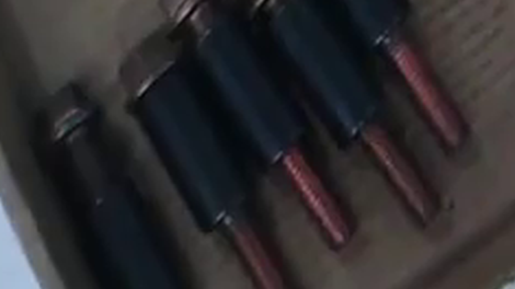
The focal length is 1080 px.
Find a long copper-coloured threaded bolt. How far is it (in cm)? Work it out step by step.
Position in the image: (393, 158)
Edges: (368, 124), (433, 218)
Size in pixels = √((433 − 368)² + (218 − 124)²) = 114 px
True size ≈ 3.0 cm
Distance from the camera = focal length × true size ÷ size in pixels = 1080 × 3.0 ÷ 114 = 28.4 cm
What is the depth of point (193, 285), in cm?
29.5
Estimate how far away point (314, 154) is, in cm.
29.2
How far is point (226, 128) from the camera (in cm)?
29.1
